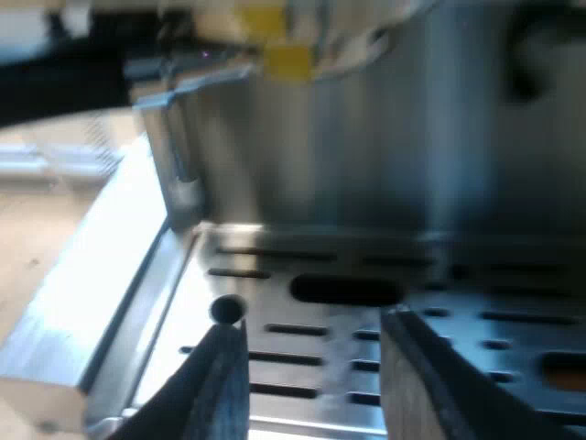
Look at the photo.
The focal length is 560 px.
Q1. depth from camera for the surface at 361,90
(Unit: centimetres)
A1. 24.8 cm.

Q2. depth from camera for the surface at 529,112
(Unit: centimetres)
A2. 24.3 cm.

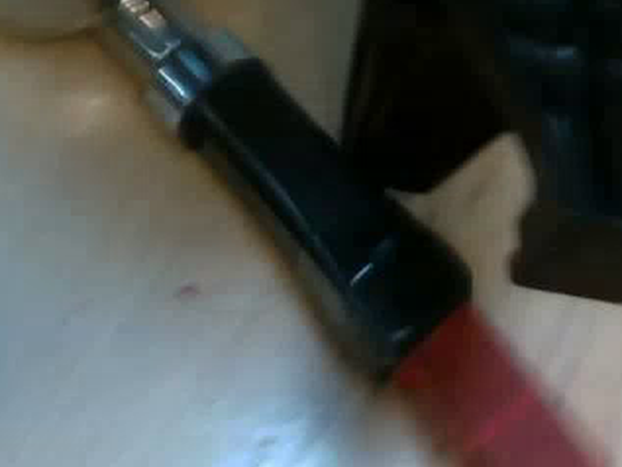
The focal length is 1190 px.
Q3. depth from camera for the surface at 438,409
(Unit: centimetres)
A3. 25.4 cm.

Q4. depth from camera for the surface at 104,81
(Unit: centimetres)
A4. 28.3 cm.

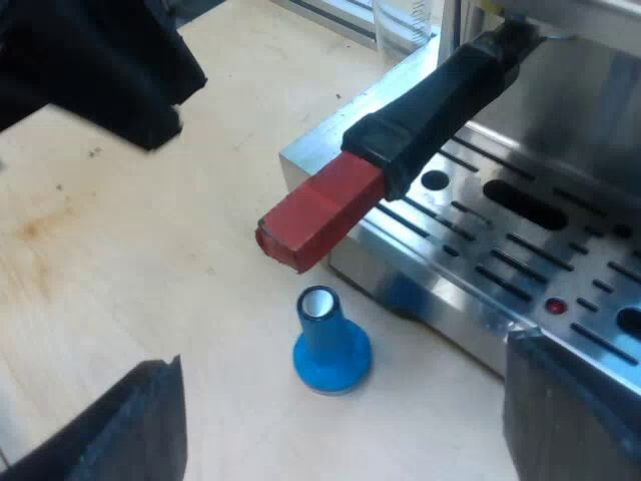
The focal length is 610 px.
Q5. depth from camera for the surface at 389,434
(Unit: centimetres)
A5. 36.0 cm.

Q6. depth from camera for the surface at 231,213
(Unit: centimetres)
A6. 48.5 cm.

